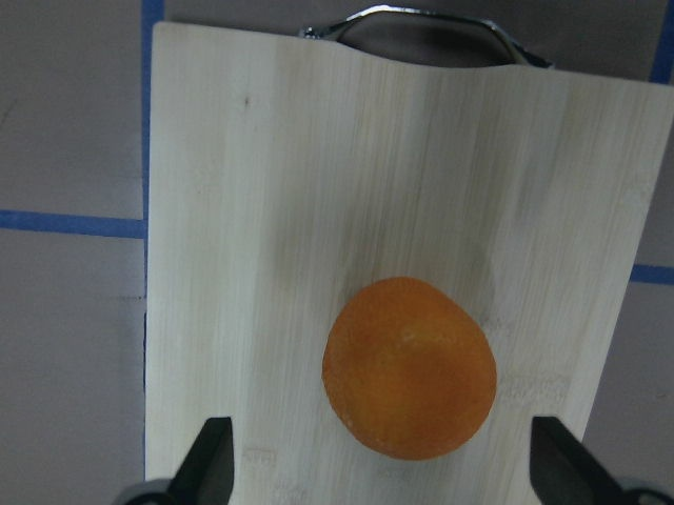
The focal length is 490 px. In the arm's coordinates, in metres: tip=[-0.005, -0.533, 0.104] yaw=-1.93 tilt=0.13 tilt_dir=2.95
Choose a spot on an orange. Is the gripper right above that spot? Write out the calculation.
Orange: pixel (408, 367)
Going straight down, the gripper lands at: (371, 389)
Gap right in the picture ≈ 0.014 m
Gap up in the picture ≈ 0.008 m
Picture right, in the arm's axes = (cos(yaw), sin(yaw)) = (cos(-1.93), sin(-1.93)) = (-0.352, -0.936)
Picture up, in the arm's axes = (-sin(yaw), cos(yaw)) = (0.936, -0.352)
Move = gap right × picture right + gap up × picture up = 0.014 × (-0.352, -0.936) + 0.008 × (0.936, -0.352) = (0.003, -0.016) m
Goal = tip + move = (-0.005, -0.533) + (0.003, -0.016) = (-0.002, -0.549) m
Length of the move = √(0.003² + (-0.016)²) = 0.016 m
Lined up (within 0.02 m)? 0.016 < 0.02, so yes
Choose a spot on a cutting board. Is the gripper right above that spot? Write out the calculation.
Cutting board: pixel (263, 210)
Going straight down, the gripper lands at: (371, 389)
Gap right in the picture ≈ -0.046 m
Gap up in the picture ≈ 0.060 m
Picture right, in the arm's axes = (cos(yaw), sin(yaw)) = (cos(-1.93), sin(-1.93)) = (-0.352, -0.936)
Picture up, in the arm's axes = (-sin(yaw), cos(yaw)) = (0.936, -0.352)
Move = gap right × picture right + gap up × picture up = -0.046 × (-0.352, -0.936) + 0.060 × (0.936, -0.352) = (0.072, 0.022) m
Goal = tip + move = (-0.005, -0.533) + (0.072, 0.022) = (0.067, -0.511) m
Length of the move = √(0.072² + 0.022²) = 0.075 m
Lined up (within 0.02 m)? 0.075 ≥ 0.02, so no
